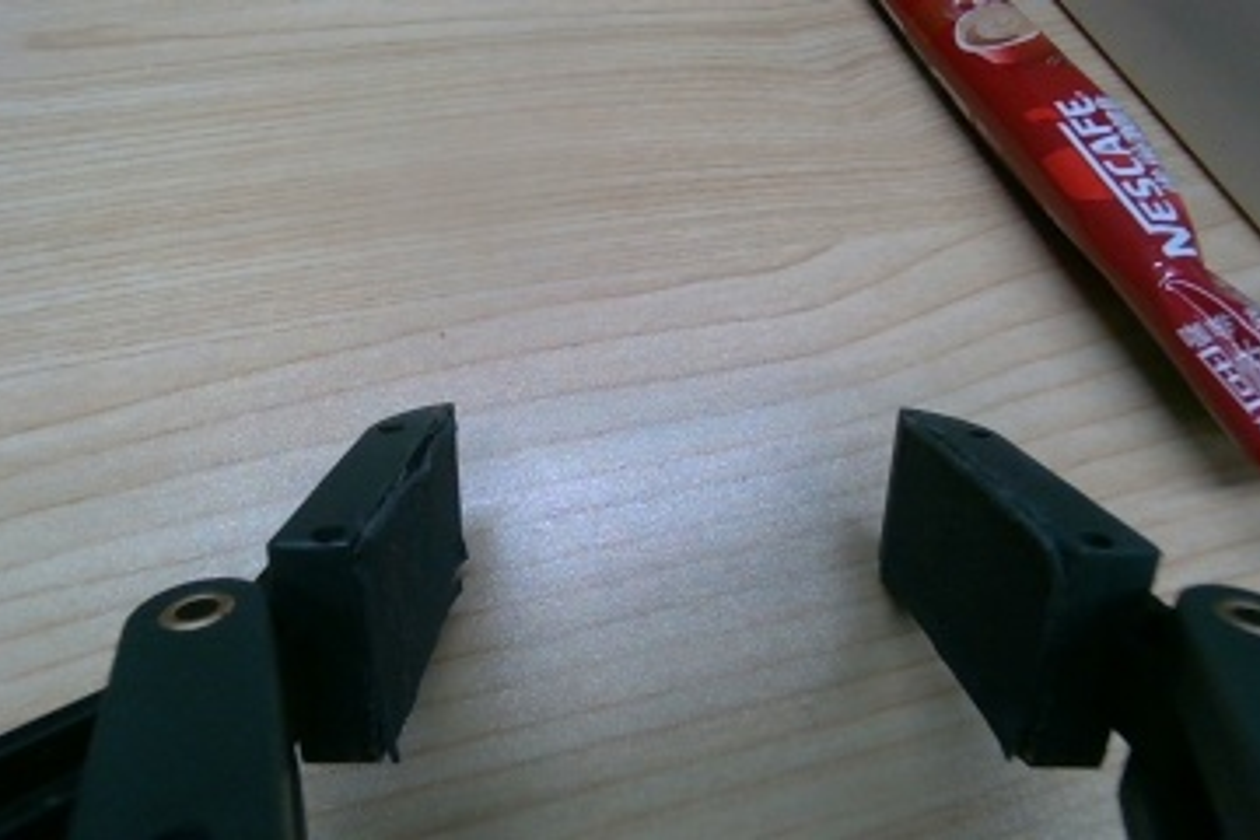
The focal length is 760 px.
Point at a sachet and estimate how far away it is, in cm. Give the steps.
Pixel: (1167, 239)
Endpoints: (1089, 257), (1170, 189)
Apparent span = sqrt((1170 - 1089)^2 + (257 - 189)^2) = 106 px
Actual span ≈ 1.7 cm
Distance = focal length * actual span / apparent span = 760 * 1.7 / 106 = 12.2 cm
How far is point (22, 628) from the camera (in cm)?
10.2
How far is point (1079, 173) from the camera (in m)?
0.126
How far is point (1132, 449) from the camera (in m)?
0.118
